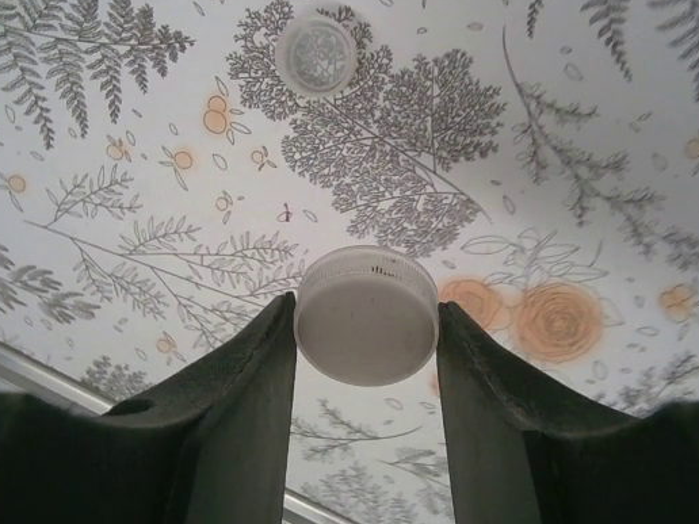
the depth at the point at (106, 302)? Around 27.7 cm.
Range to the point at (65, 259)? About 27.4 cm from the camera.
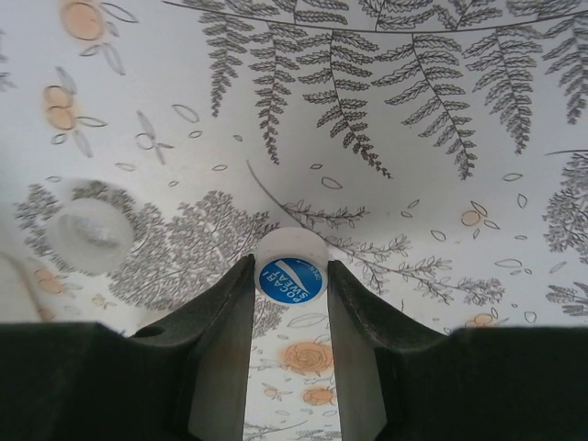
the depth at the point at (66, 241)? Around 15.6 cm.
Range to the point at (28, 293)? About 18.5 cm from the camera.
